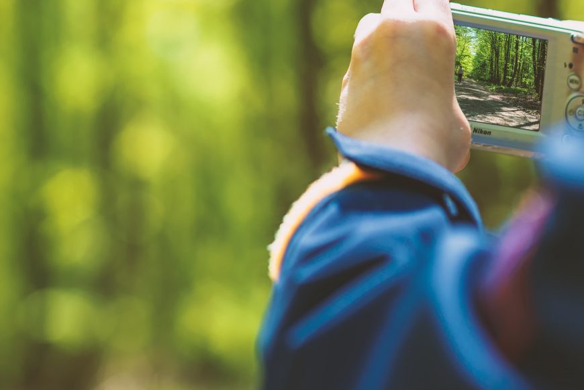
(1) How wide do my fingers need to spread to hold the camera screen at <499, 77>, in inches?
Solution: 2.1 in
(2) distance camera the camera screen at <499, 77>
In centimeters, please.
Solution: 56.5 cm
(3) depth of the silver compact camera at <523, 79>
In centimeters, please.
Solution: 55.9 cm
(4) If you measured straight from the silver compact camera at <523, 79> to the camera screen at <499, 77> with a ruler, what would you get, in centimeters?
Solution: 1.2 cm
